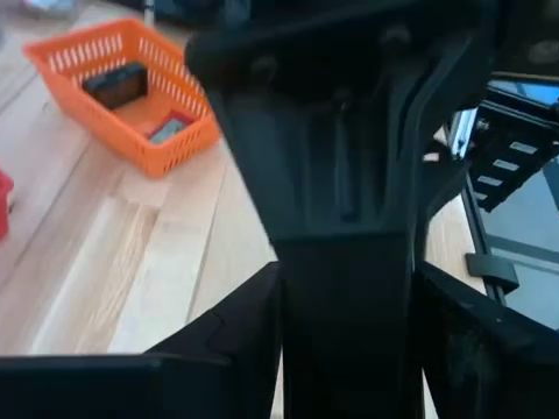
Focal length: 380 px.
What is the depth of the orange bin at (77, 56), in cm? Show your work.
Physical size ≈ 15.4 cm
Opposite edges: (87, 29), (177, 164)
Size in the image = √((177 − 87)² + (164 − 29)²) = 162 px
Distance from the camera = focal length × physical size ÷ size in the image = 380 × 15.4 ÷ 162 = 36.1 cm
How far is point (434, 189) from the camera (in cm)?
12.5
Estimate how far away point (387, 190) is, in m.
0.077
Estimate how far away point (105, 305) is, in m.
0.264
